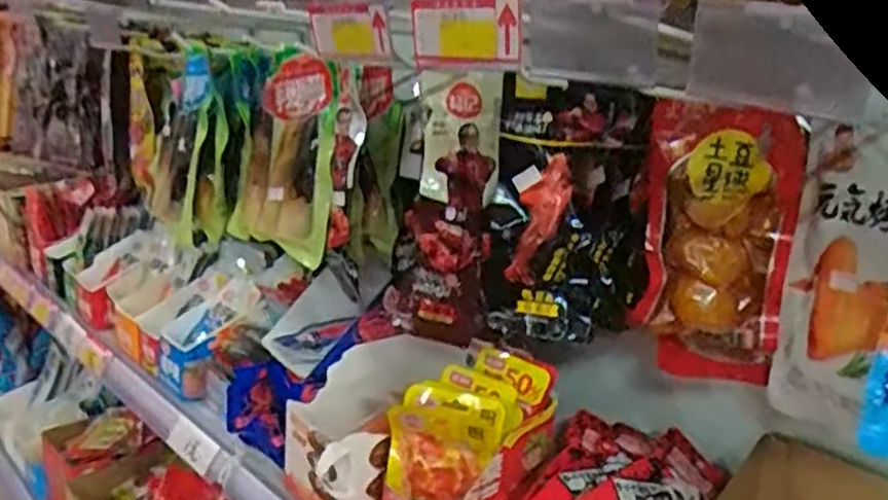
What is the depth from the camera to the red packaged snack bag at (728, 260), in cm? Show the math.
Edges: (732, 107), (698, 378)
Physical size across the line of sight ≈ 20.8 cm
Size in the image = √((732 − 698)² + (378 − 107)²) = 273 px
Focal length ≈ 750 px
Distance = focal length × physical size ÷ size in the image = 750 × 20.8 ÷ 273 = 57.1 cm
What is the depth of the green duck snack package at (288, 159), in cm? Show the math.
Edges: (292, 48), (287, 254)
Physical size across the line of sight ≈ 20.8 cm
Size in the image = √((292 − 287)² + (254 − 48)²) = 206 px
Distance = focal length × physical size ÷ size in the image = 750 × 20.8 ÷ 206 = 75.7 cm
